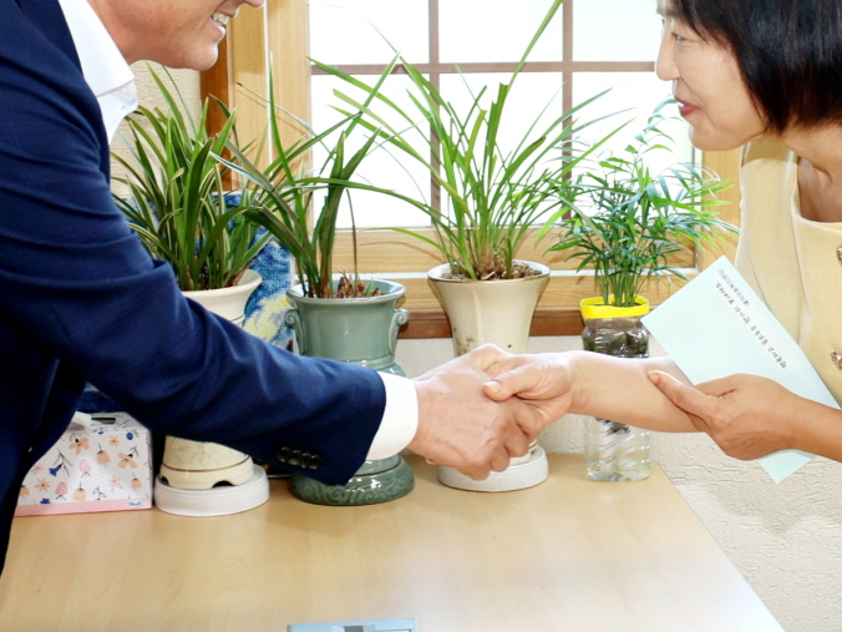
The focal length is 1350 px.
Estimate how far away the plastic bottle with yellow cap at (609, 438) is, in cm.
203.3
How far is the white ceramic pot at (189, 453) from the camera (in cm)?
194.7
